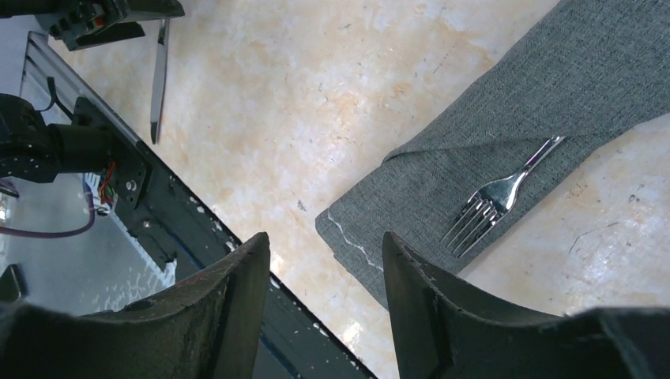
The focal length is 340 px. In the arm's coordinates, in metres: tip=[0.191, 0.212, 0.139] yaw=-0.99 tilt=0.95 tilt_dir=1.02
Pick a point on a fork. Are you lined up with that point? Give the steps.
Fork: at (489, 204)
Going straight down, the gripper lands at: (405, 216)
Offset right in the image ~ 0.053 m
Offset up in the image ~ 0.010 m
Image right, in the arm's axes = (cos(yaw), sin(yaw)) = (cos(-0.99), sin(-0.99)) = (0.549, -0.836)
Image up, in the arm's axes = (-sin(yaw), cos(yaw)) = (0.836, 0.549)
Move = offset right * image right + offset up * image up = 0.053 * (0.549, -0.836) + 0.010 * (0.836, 0.549) = (0.037, -0.039) m
Target = tip + move = (0.191, 0.212) + (0.037, -0.039) = (0.228, 0.173) m
Distance to move = sqrt(0.037**2 + (-0.039)**2) = 0.054 m
Lined up (within 0.02 m)? 0.054 >= 0.02, so no
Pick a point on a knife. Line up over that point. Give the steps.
Knife: at (161, 55)
Going straight down, the gripper lands at: (405, 216)
Offset right in the image ~ -0.306 m
Offset up in the image ~ 0.172 m
Image right, in the arm's axes = (cos(yaw), sin(yaw)) = (cos(-0.99), sin(-0.99)) = (0.549, -0.836)
Image up, in the arm's axes = (-sin(yaw), cos(yaw)) = (0.836, 0.549)
Move = offset right * image right + offset up * image up = -0.306 * (0.549, -0.836) + 0.172 * (0.836, 0.549) = (-0.024, 0.350) m
Target = tip + move = (0.191, 0.212) + (-0.024, 0.350) = (0.167, 0.562) m
Distance to move = sqrt((-0.024)**2 + 0.350**2) = 0.351 m
Lined up already (within 0.02 m)? 0.351 >= 0.02, so no
